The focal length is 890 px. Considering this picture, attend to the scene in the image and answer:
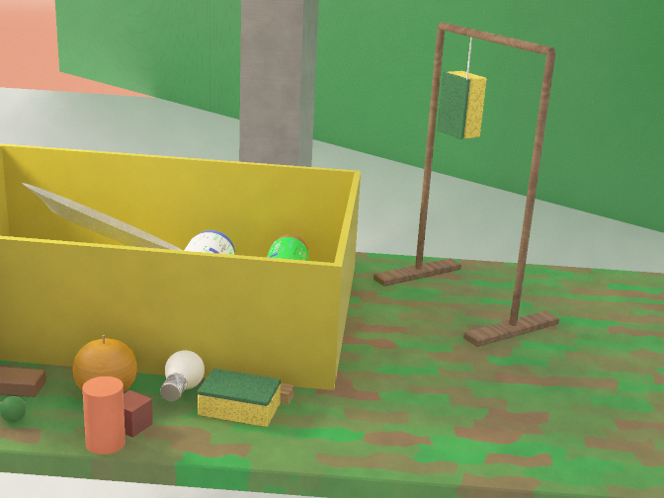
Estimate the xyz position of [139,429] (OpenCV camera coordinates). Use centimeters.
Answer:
(-21.9, 20.6, 101.8)

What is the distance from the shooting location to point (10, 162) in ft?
4.833

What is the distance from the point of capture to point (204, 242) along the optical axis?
4.438 ft

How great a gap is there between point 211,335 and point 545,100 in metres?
0.531

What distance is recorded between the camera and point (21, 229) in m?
1.516

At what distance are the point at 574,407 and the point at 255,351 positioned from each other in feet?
1.335

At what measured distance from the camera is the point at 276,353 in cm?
111.6

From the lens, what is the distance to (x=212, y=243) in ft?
4.449

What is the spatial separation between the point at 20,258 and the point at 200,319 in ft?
0.764

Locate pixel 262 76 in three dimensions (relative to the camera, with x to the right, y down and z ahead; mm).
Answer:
(-163, -403, 2088)

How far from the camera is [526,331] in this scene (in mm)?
1301

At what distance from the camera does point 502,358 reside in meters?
1.230

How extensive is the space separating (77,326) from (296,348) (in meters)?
0.279

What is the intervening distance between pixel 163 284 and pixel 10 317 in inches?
8.22

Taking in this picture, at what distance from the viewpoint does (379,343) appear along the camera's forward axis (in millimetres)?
1252

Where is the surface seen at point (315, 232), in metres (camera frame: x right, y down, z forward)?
(-0.027, -0.027, 1.471)

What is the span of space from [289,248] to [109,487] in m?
0.930

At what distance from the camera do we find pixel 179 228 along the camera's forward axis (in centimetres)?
149.0

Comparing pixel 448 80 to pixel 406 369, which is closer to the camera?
pixel 406 369
